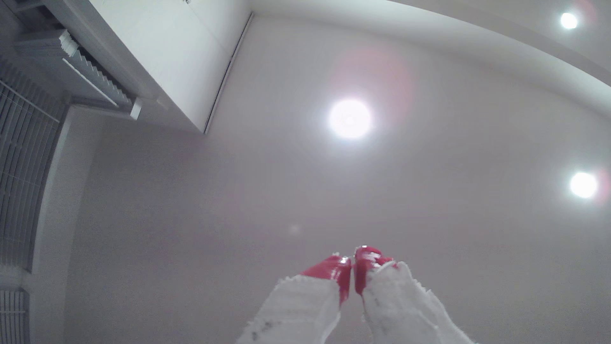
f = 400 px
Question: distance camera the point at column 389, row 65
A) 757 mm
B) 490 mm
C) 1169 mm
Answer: C) 1169 mm

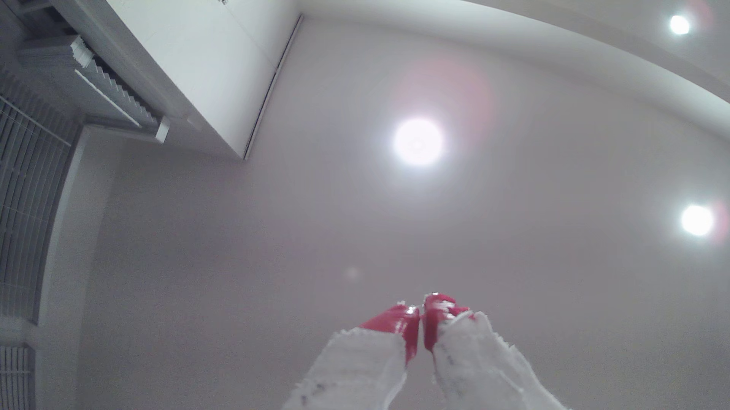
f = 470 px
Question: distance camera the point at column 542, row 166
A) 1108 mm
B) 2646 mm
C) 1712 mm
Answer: A) 1108 mm

